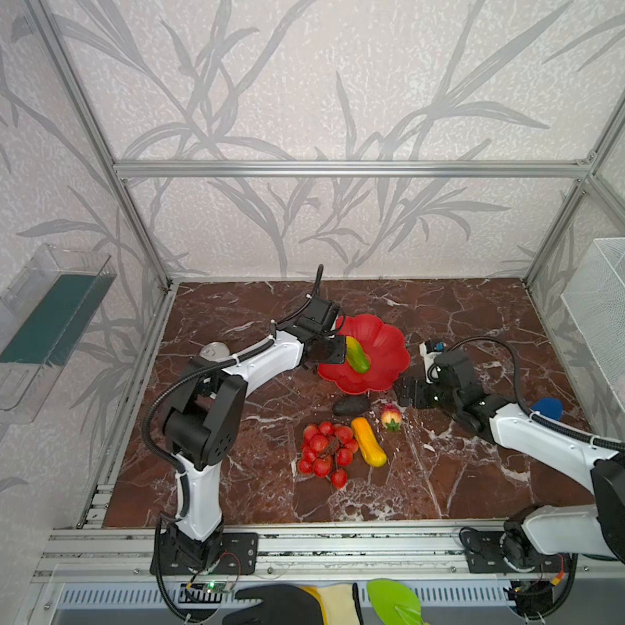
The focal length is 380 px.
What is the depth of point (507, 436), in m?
0.607
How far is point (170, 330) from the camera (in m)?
1.114
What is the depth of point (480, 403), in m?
0.662
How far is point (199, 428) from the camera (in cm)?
51.2
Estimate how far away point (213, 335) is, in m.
1.107
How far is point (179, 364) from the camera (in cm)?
104.8
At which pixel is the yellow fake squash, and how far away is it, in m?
(374, 453), 0.845 m
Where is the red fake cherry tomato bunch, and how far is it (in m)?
(328, 447), 0.807 m
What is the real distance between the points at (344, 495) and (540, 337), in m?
0.718
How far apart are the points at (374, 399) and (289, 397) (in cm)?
21.6
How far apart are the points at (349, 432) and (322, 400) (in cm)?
13.5
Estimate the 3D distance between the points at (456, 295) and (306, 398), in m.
0.583
